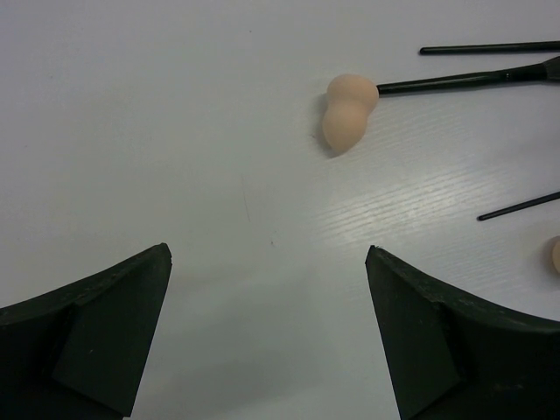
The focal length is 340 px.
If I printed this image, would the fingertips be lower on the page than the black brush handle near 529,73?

yes

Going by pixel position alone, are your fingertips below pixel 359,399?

no

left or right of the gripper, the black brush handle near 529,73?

right

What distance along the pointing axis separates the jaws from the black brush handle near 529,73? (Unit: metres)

0.181 metres

